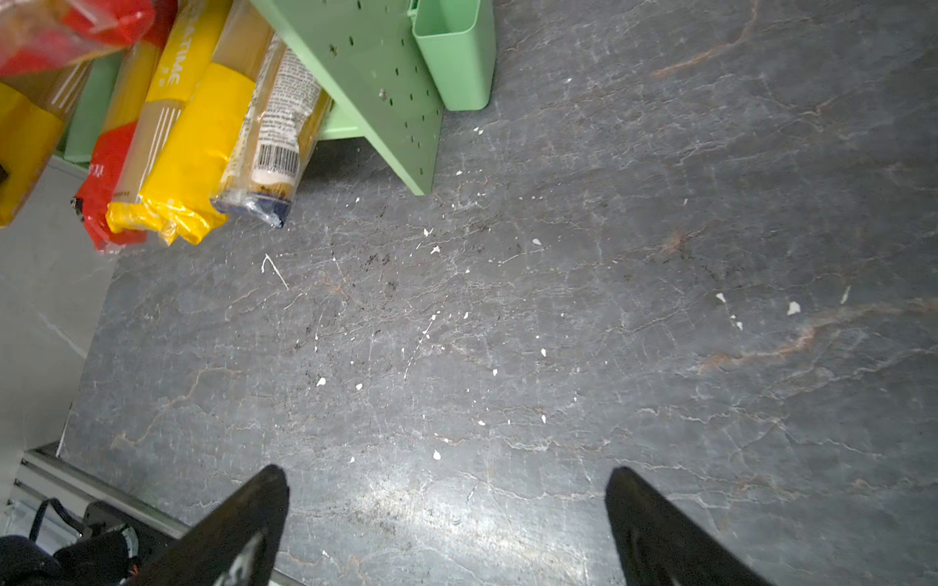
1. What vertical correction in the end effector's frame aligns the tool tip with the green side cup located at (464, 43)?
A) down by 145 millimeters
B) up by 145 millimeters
B
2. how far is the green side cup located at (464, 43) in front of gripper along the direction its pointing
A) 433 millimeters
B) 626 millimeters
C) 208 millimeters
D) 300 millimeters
D
